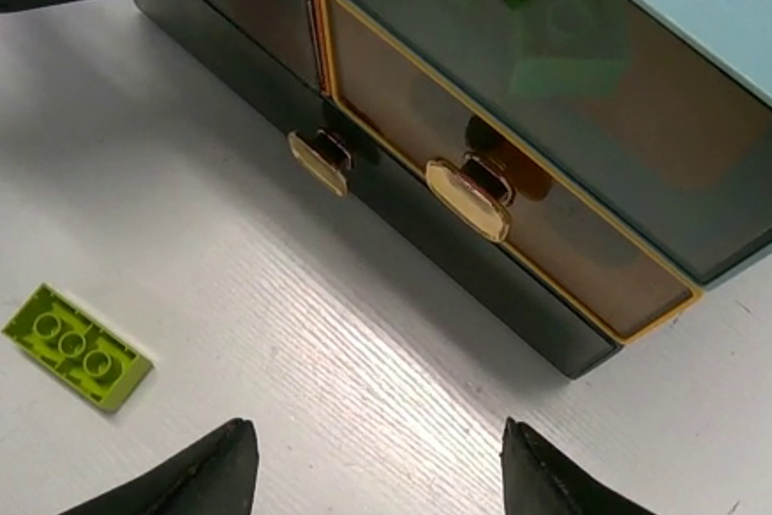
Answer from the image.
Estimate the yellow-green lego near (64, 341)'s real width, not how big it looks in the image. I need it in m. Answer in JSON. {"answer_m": 0.032}
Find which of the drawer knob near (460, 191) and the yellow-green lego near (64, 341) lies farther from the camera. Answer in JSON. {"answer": "yellow-green lego"}
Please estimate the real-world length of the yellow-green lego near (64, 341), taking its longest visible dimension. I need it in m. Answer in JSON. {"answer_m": 0.068}
